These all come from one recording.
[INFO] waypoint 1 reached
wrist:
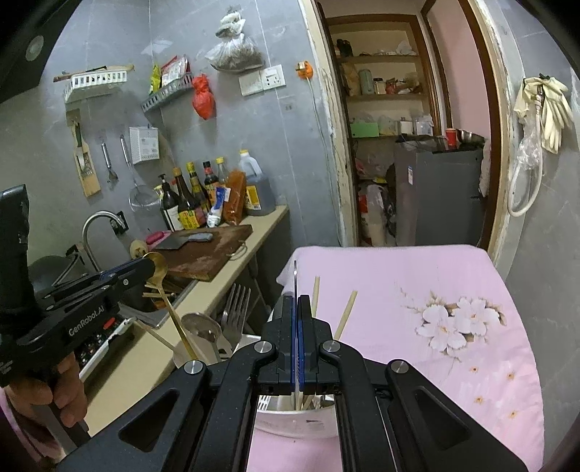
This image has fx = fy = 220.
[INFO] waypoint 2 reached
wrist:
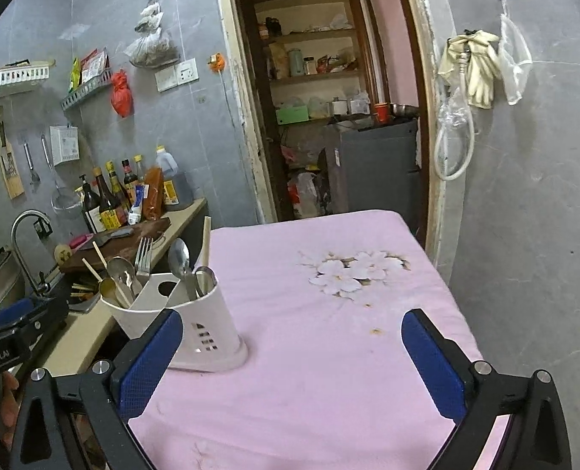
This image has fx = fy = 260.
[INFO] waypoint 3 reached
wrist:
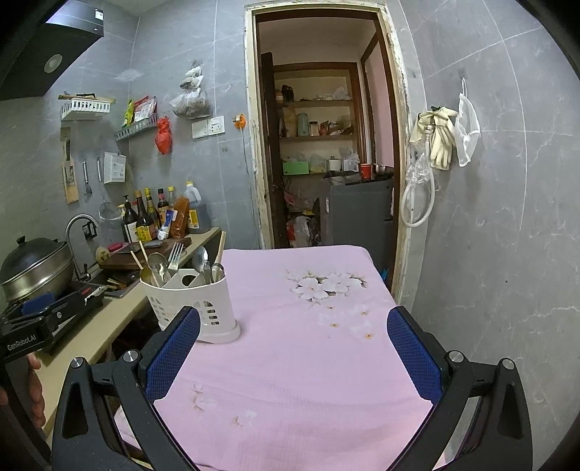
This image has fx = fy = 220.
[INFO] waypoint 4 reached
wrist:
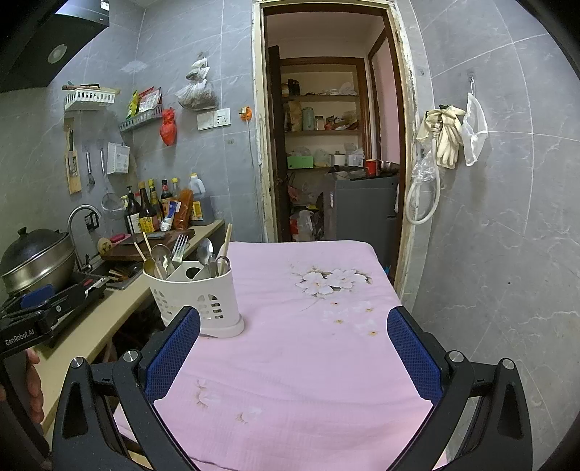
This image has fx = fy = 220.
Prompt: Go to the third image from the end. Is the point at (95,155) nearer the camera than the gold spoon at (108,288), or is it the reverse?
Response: The gold spoon at (108,288) is closest.

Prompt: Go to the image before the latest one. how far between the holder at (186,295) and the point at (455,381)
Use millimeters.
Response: 370 millimeters or so.

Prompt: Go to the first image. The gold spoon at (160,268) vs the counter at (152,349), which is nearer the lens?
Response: That would be the gold spoon.

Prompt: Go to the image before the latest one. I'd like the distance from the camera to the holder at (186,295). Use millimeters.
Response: I'd say 336 millimeters.

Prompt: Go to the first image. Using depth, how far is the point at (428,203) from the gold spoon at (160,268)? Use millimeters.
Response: roughly 1241 millimeters

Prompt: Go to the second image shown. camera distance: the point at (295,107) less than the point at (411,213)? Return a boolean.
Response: False

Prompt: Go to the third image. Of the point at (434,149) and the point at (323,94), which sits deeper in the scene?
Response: The point at (323,94) is further.

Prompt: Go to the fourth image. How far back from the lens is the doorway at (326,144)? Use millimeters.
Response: The depth is 2150 millimeters.

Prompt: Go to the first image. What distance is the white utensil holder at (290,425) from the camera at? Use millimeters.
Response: Depth: 164 millimeters.

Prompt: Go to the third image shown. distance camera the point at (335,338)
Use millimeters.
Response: 366 millimeters, roughly.

